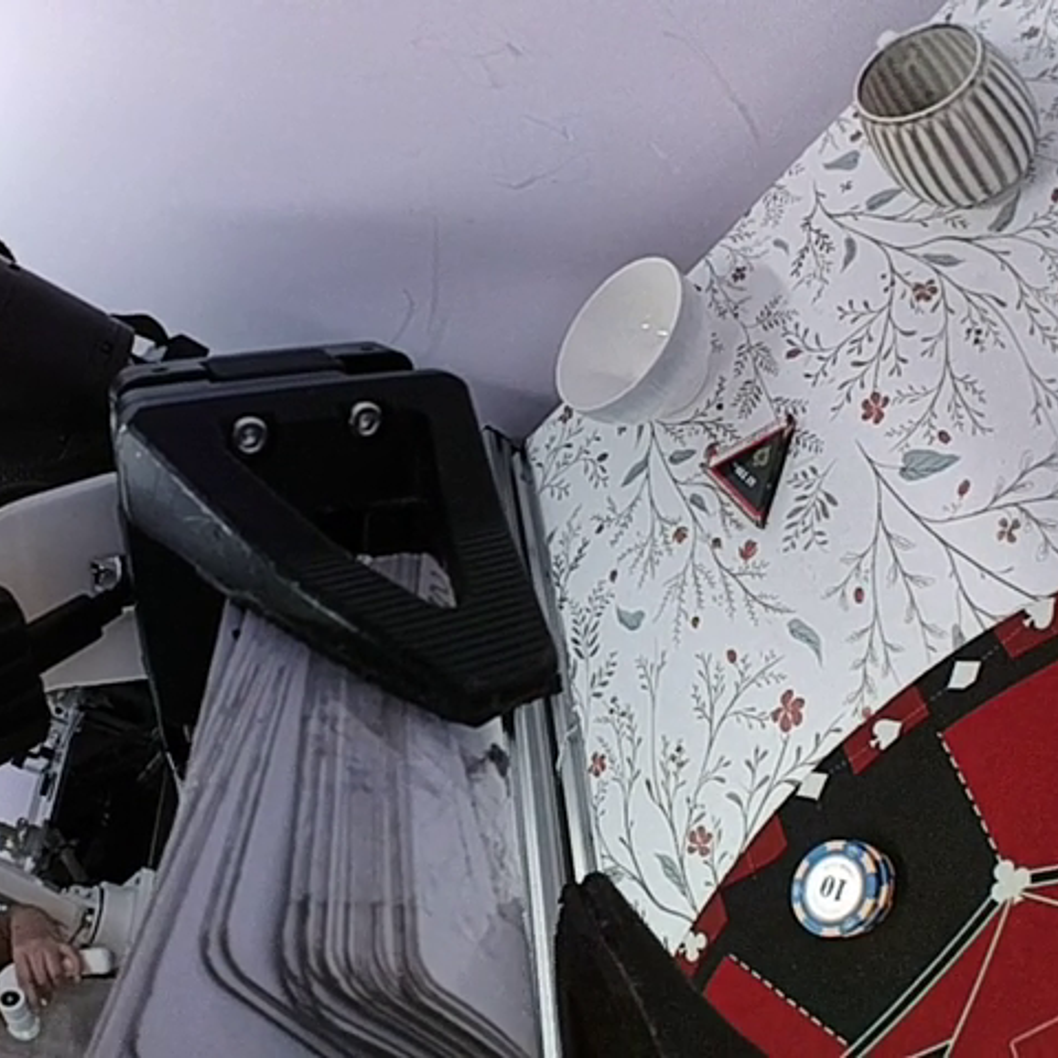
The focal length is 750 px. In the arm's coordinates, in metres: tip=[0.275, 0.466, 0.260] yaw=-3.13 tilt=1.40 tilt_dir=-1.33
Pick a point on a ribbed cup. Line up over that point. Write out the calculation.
Ribbed cup: at (946, 111)
Spot straight below the gripper: (973, 955)
Offset right in the picture ≈ 0.210 m (measured in the arm's xy plane; from this camera angle, the point appears left of the landing spot)
Offset up in the picture ≈ 0.291 m
Picture right, in the arm's axes = (cos(yaw), sin(yaw)) = (cos(-3.13), sin(-3.13)) = (-1.000, -0.012)
Picture up, in the arm's axes = (-sin(yaw), cos(yaw)) = (0.012, -1.000)
Move = offset right · picture right + offset up · picture up = 0.210 · (-1.000, -0.012) + 0.291 · (0.012, -1.000) = (-0.207, -0.294) m
New position = tip + move = (0.275, 0.466) + (-0.207, -0.294) = (0.068, 0.172) m
Length of the move = √((-0.207)² + (-0.294)²) = 0.360 m
Already lined up (within 0.02 m)? 0.360 ≥ 0.02, so no
